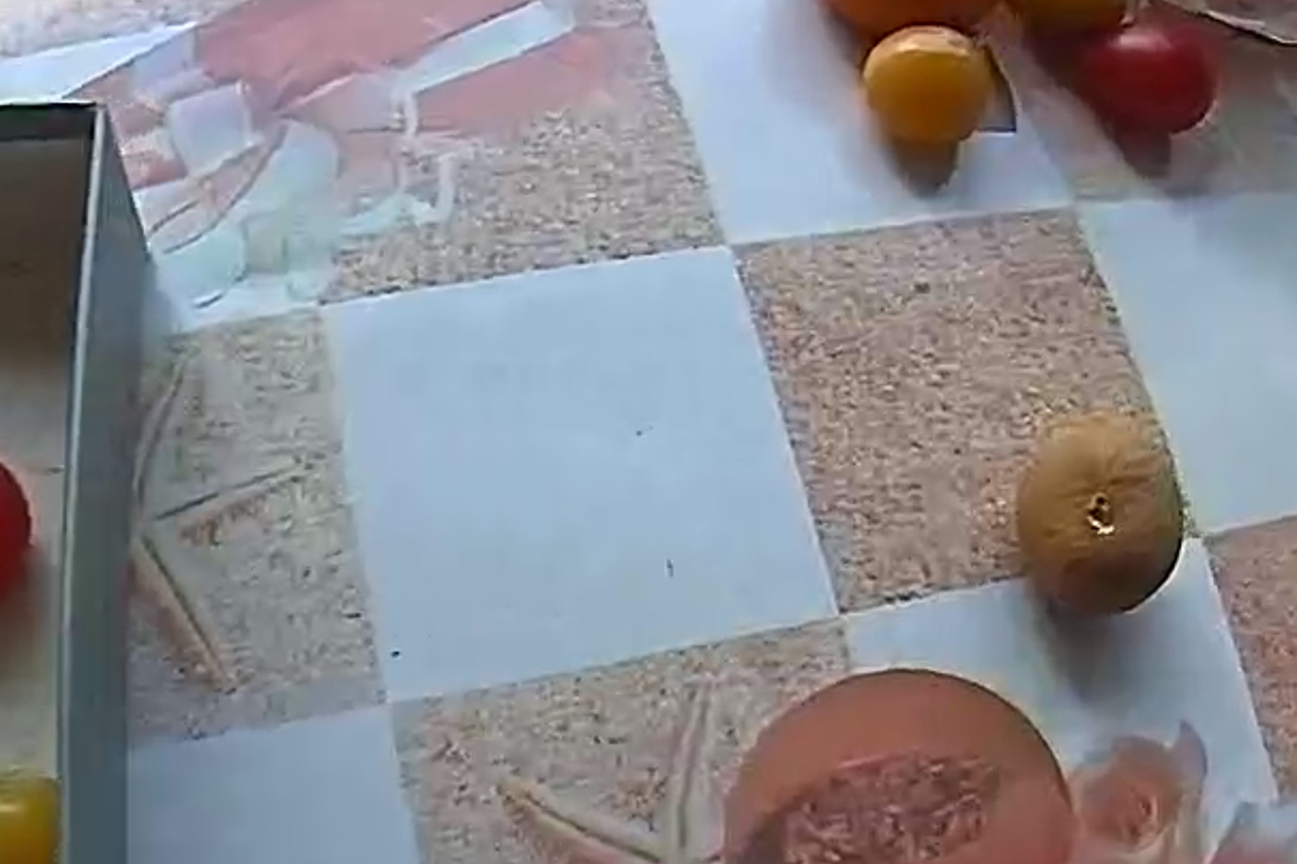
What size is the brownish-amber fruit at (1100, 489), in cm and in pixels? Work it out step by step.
Physical size ≈ 2.8 cm
Edge pixels: (1100, 414), (1100, 612)
Apparent size = 612 - 414 = 198 px
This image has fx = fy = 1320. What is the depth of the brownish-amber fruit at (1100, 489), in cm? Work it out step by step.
Depth = focal length × physical size / apparent size = 1320 × 2.8 / 198 = 18.7 cm
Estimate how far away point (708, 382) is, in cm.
20.2
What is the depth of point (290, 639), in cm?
18.3
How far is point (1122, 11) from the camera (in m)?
0.222
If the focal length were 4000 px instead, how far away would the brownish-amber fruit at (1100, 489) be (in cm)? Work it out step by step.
Depth = focal length × physical size / apparent size = 4000 × 2.8 / 198 = 56.6 cm
